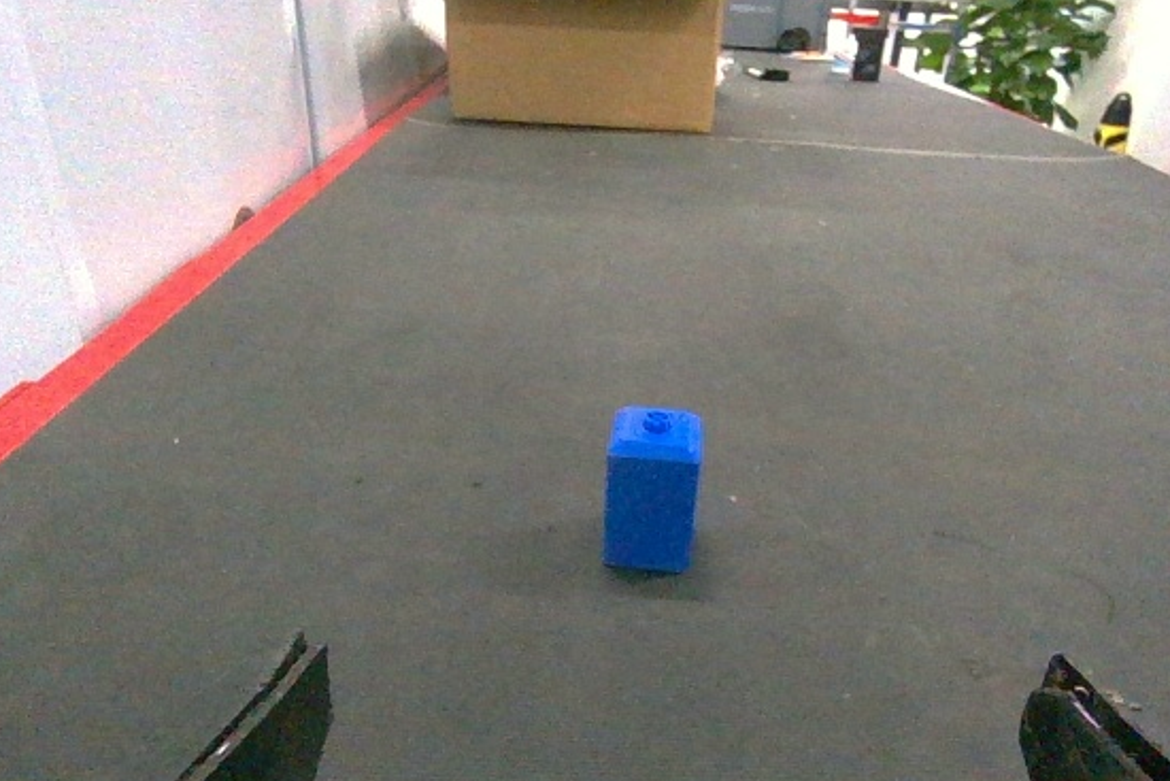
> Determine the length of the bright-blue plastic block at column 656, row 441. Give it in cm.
8.4 centimetres
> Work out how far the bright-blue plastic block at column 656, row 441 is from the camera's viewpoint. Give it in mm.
419 millimetres
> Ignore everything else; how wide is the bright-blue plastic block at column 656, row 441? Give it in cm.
4.4 centimetres
